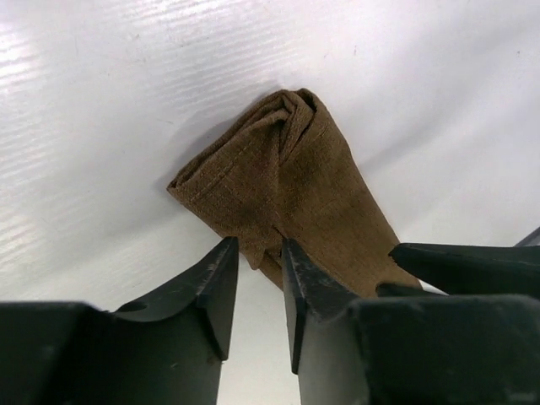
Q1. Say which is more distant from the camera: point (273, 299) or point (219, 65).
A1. point (273, 299)

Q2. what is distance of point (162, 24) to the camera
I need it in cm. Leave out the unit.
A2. 13.4

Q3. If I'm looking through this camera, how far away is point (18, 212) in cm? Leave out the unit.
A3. 13.5

